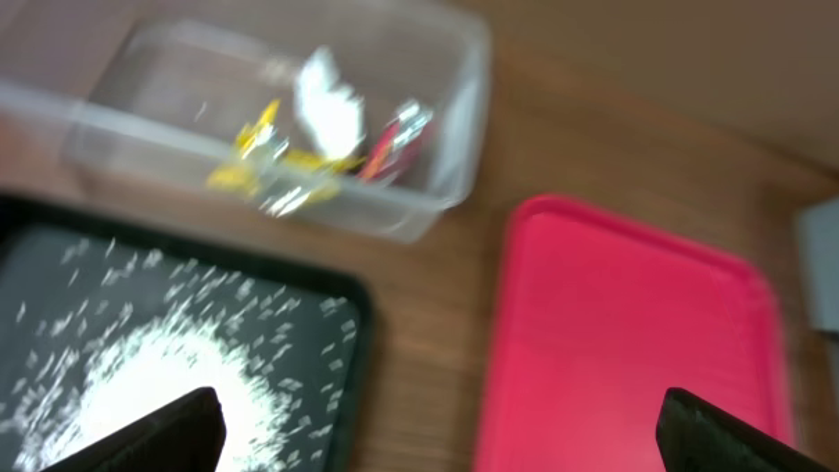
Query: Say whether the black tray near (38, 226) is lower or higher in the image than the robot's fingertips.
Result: higher
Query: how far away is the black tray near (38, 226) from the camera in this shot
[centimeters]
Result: 31.2 centimeters
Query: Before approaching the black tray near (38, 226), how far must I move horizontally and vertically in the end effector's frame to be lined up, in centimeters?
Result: left by 28.4 centimeters, down by 5.0 centimeters
